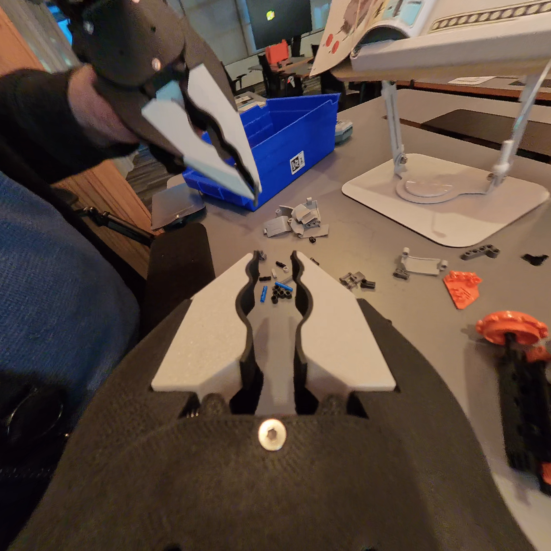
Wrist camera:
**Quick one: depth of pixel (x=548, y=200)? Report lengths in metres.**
0.285 metres

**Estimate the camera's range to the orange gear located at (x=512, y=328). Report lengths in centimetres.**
17.0 centimetres

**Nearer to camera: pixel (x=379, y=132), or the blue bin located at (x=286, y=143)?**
The blue bin located at (x=286, y=143)

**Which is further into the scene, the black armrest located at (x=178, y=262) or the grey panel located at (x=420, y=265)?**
The black armrest

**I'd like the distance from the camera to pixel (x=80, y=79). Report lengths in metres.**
0.202 metres

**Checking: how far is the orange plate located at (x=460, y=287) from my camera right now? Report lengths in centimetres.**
23.3 centimetres

